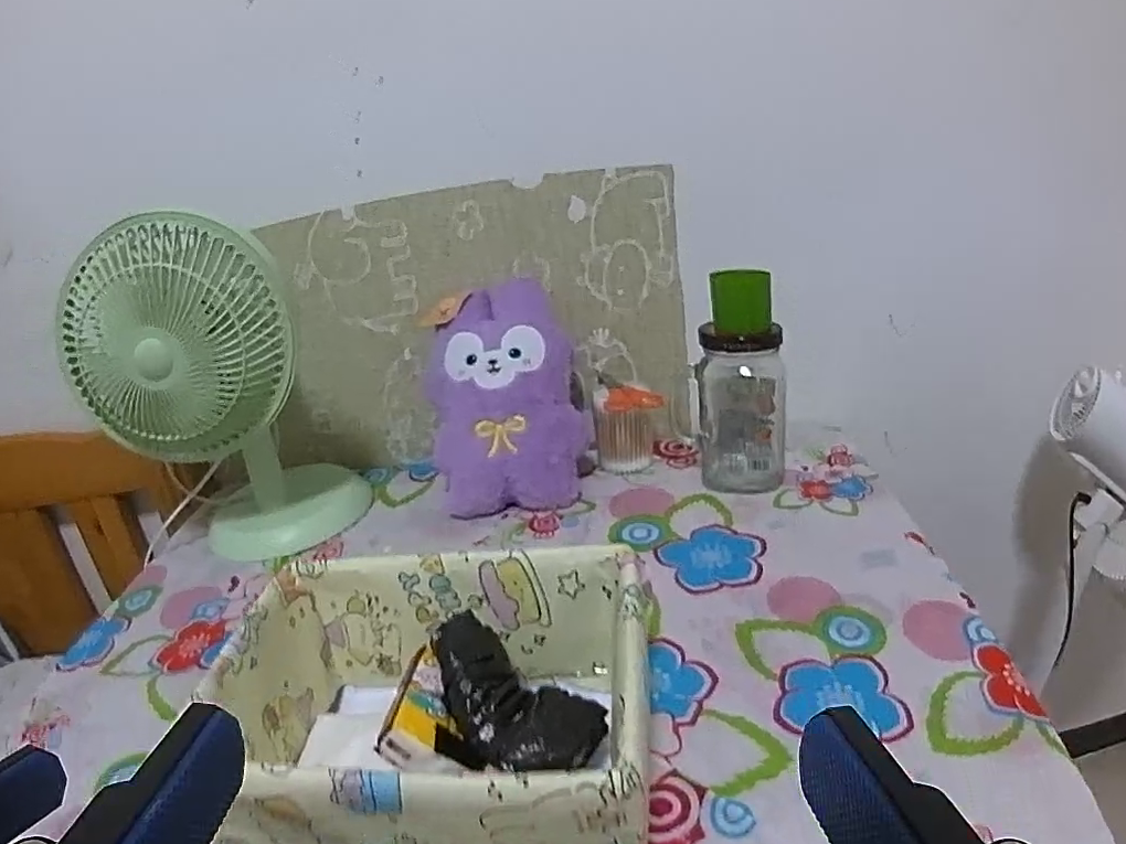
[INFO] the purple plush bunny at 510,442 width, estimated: 12.0 cm
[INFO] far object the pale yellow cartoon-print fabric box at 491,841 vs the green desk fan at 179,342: the green desk fan
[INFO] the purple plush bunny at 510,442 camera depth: 57.3 cm
